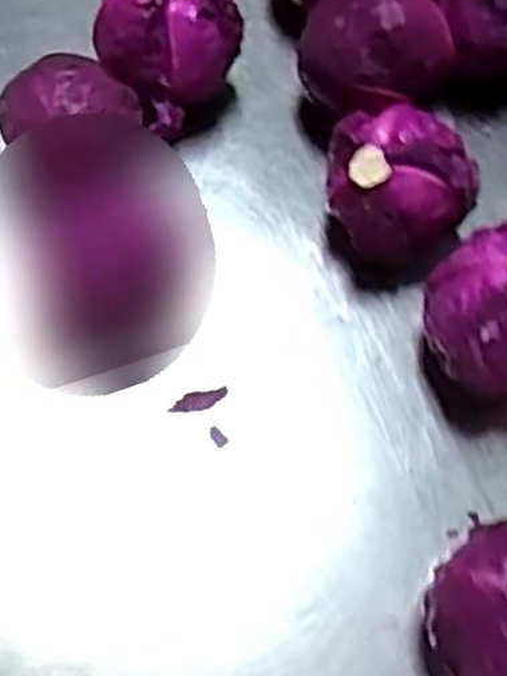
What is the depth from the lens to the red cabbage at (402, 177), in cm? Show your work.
Edges: (400, 103), (400, 271)
Real span parallel to the image plane ≈ 12.9 cm
Apparent span = 271 - 103 = 168 px
Focal length ≈ 960 px
Depth = focal length · real span / apparent span = 960 · 12.9 / 168 = 73.7 cm
